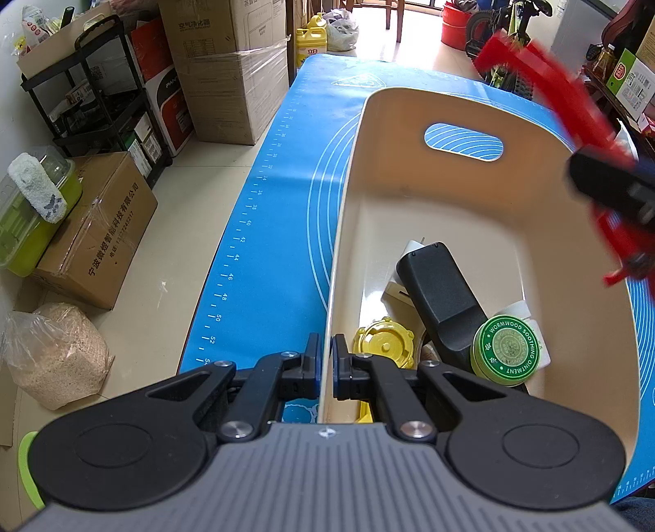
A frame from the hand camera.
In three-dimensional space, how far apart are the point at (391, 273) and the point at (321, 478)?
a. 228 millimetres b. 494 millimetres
a
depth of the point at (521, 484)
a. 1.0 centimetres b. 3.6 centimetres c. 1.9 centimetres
b
